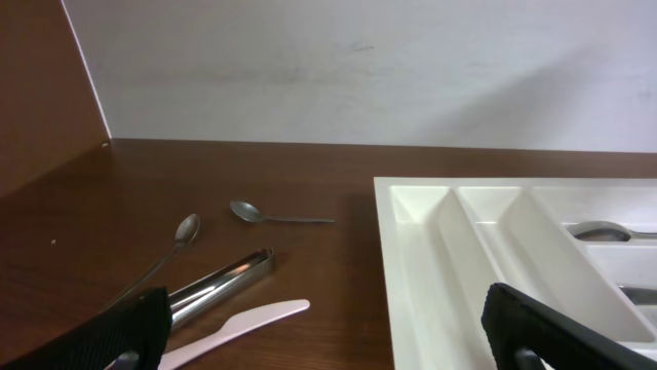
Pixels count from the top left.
**Question:** Plotting raw top-origin pixel (x, y) centers on a standard y-up chart, which point sits nearer the chart's top, the pale utensil at (263, 315) or the spoon at (242, 209)?
**Answer:** the pale utensil

**Question:** Scanning the photo bottom row first and moving up, which gets encountered earlier, the spoon at (242, 209) or the pale utensil at (263, 315)?
**Answer:** the pale utensil

